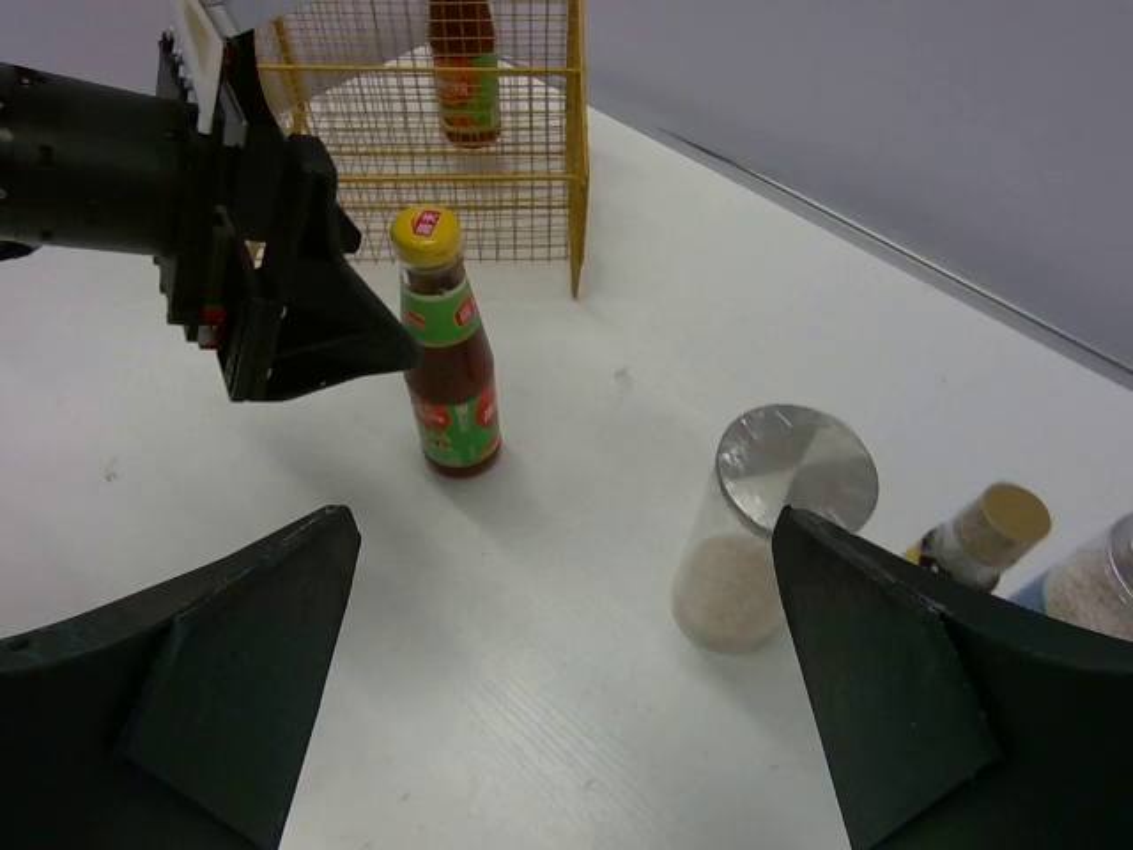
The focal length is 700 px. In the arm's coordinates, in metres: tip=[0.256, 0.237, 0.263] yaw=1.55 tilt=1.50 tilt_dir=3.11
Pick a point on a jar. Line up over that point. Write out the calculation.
Jar: pixel (792, 455)
Going straight down, the gripper lands at: (554, 767)
Error right in the image ≈ 0.099 m
Error up in the image ≈ 0.093 m
Image right, in the arm's axes = (cos(yaw), sin(yaw)) = (cos(1.55), sin(1.55)) = (0.021, 1.000)
Image up, in the arm's axes = (-sin(yaw), cos(yaw)) = (-1.000, 0.021)
Move = error right × image right + error up × image up = 0.099 × (0.021, 1.000) + 0.093 × (-1.000, 0.021) = (-0.091, 0.101) m
Goal = tip + move = (0.256, 0.237) + (-0.091, 0.101) = (0.165, 0.338) m
Distance to move = √((-0.091)² + 0.101²) = 0.136 m
Lined up before moving (within 0.02 m)? 0.136 ≥ 0.02, so no
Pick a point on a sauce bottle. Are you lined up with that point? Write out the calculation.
Sauce bottle: pixel (450, 381)
Going straight down, the gripper lands at: (554, 767)
Error right in the image ≈ -0.059 m
Error up in the image ≈ 0.177 m
Image right, in the arm's axes = (cos(yaw), sin(yaw)) = (cos(1.55), sin(1.55)) = (0.021, 1.000)
Image up, in the arm's axes = (-sin(yaw), cos(yaw)) = (-1.000, 0.021)
Move = error right × image right + error up × image up = -0.059 × (0.021, 1.000) + 0.177 × (-1.000, 0.021) = (-0.178, -0.055) m
Goal = tip + move = (0.256, 0.237) + (-0.178, -0.055) = (0.078, 0.182) m
Distance to move = √((-0.178)² + (-0.055)²) = 0.186 m
Lined up (within 0.02 m)? 0.186 ≥ 0.02, so no
